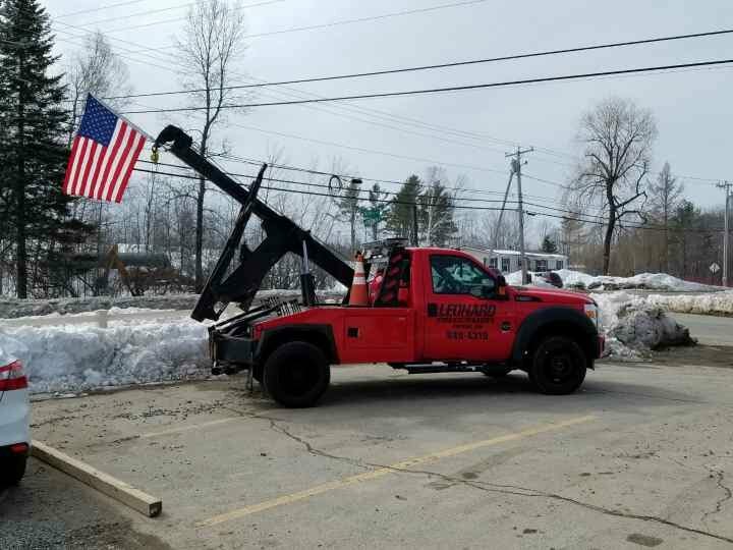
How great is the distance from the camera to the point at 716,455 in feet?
21.3

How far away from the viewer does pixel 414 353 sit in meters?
9.23

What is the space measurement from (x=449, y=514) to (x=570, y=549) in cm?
95

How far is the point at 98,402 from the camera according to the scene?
369 inches

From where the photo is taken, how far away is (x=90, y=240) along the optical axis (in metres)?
35.6

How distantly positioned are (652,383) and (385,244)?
5264 millimetres

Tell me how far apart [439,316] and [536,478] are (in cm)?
373

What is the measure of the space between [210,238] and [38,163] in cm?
1091

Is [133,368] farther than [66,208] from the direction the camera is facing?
No

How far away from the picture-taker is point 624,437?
7.18 meters

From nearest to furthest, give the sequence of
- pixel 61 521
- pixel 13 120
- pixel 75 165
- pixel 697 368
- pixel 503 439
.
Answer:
pixel 61 521
pixel 503 439
pixel 75 165
pixel 697 368
pixel 13 120

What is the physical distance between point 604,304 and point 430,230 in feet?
142

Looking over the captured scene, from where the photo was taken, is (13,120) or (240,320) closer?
(240,320)

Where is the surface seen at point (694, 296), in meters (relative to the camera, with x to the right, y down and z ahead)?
(15.94, 1.06, 32.25)

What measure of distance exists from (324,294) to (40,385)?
358 inches

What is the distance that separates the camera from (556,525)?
4.69m

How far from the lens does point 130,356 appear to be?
11453 mm

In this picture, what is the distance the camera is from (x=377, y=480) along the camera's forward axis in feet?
19.0

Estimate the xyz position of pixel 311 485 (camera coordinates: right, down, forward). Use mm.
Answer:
(-473, 1791, 5660)

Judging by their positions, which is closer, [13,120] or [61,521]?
[61,521]

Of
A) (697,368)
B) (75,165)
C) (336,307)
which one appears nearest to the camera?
(336,307)

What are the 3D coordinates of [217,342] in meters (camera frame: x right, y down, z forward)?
(-2.12, 0.96, 9.43)

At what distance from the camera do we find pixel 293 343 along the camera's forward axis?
878cm
